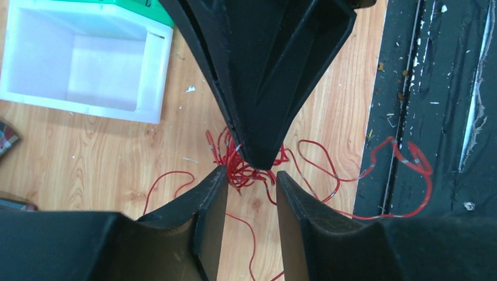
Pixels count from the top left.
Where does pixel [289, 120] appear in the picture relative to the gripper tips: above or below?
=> above
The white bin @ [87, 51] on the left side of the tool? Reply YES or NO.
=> YES
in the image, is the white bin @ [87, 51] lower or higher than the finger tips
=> higher
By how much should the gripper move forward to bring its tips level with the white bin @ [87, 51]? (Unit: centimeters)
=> 24.8
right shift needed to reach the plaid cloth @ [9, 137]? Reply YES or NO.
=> NO
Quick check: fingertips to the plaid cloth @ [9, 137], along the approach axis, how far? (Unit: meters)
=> 0.159
